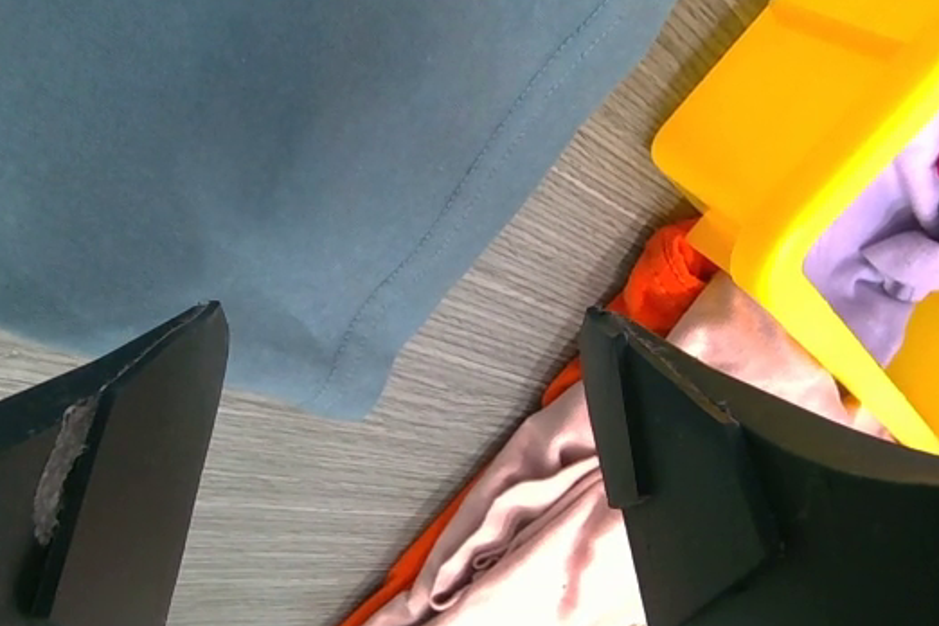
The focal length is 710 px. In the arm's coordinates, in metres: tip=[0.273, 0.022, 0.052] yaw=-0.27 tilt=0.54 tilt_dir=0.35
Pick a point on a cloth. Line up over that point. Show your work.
Cloth: at (258, 60)
Where the gripper would land: (340, 234)
Offset right in the picture ≈ -0.016 m
Offset up in the picture ≈ 0.047 m
Picture right, in the arm's axes = (cos(yaw), sin(yaw)) = (cos(-0.27), sin(-0.27)) = (0.964, -0.267)
Picture up, in the arm's axes = (-sin(yaw), cos(yaw)) = (0.267, 0.964)
Move = offset right × picture right + offset up × picture up = -0.016 × (0.964, -0.267) + 0.047 × (0.267, 0.964) = (-0.003, 0.050) m
Goal = tip + move = (0.273, 0.022) + (-0.003, 0.050) = (0.270, 0.072) m
Distance to move = √((-0.003)² + 0.050²) = 0.050 m
Lined up before the move (within 0.02 m)? 0.050 ≥ 0.02, so no
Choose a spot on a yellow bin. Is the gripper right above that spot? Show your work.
Yellow bin: at (876, 31)
Where the gripper would land: (340, 234)
Offset right in the picture ≈ 0.122 m
Offset up in the picture ≈ 0.048 m
Picture right, in the arm's axes = (cos(yaw), sin(yaw)) = (cos(-0.27), sin(-0.27)) = (0.964, -0.267)
Picture up, in the arm's axes = (-sin(yaw), cos(yaw)) = (0.267, 0.964)
Move = offset right × picture right + offset up × picture up = 0.122 × (0.964, -0.267) + 0.048 × (0.267, 0.964) = (0.130, 0.014) m
Goal = tip + move = (0.273, 0.022) + (0.130, 0.014) = (0.403, 0.036) m
Distance to move = √(0.130² + 0.014²) = 0.131 m
Lined up (within 0.02 m)? 0.131 ≥ 0.02, so no
